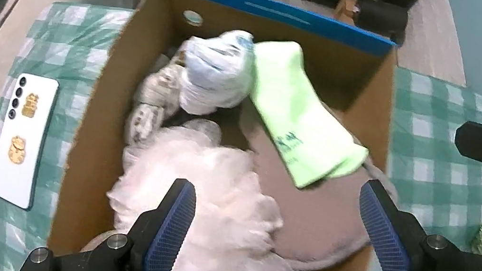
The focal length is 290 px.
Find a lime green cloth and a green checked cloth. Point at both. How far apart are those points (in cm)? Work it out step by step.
Lime green cloth: pixel (315, 147), depth: about 21.4 cm
Green checked cloth: pixel (68, 44), depth: about 29.7 cm
Gap in the image plane: about 31.4 cm
Depth gap = 29.7 - 21.4 = 8.3 cm
Distance = sqrt(gap in the image plane^2 + depth gap^2) = sqrt(31.4^2 + 8.3^2) = 32.5 cm
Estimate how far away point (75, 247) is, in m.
0.170
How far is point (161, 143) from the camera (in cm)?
19.6
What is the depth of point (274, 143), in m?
0.228
